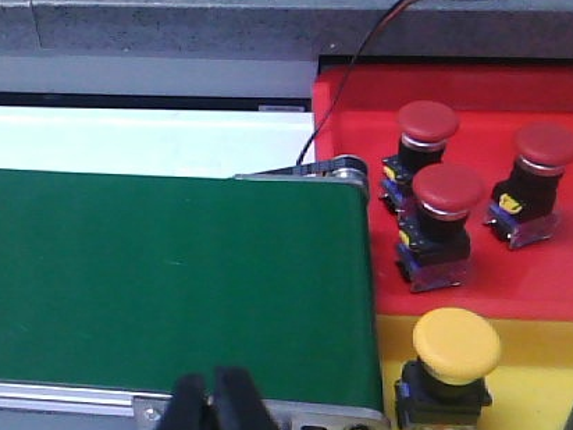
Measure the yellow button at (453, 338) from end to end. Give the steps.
Actual size ≈ 3.6 cm
Opposite edges: (431, 312), (483, 375)
Size in pixels = √((483 - 431)² + (375 - 312)²) = 82 px
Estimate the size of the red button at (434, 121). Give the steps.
Actual size ≈ 3.5 cm
Opposite edges: (398, 121), (458, 121)
Size in pixels = 458 - 398 = 60 px
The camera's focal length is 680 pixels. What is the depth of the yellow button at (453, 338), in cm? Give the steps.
Depth = focal length × actual size / size in pixels = 680 × 3.6 / 82 = 29.9 cm
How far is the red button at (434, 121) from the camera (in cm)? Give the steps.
Depth = focal length × actual size / size in pixels = 680 × 3.5 / 60 = 39.7 cm
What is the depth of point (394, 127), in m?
0.54
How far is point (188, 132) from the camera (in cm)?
55.4
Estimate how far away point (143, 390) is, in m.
0.31
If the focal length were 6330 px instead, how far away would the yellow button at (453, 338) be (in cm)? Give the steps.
Depth = focal length × actual size / size in pixels = 6330 × 3.6 / 82 = 277.9 cm
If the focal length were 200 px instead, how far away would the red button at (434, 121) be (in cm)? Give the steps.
Depth = focal length × actual size / size in pixels = 200 × 3.5 / 60 = 11.7 cm
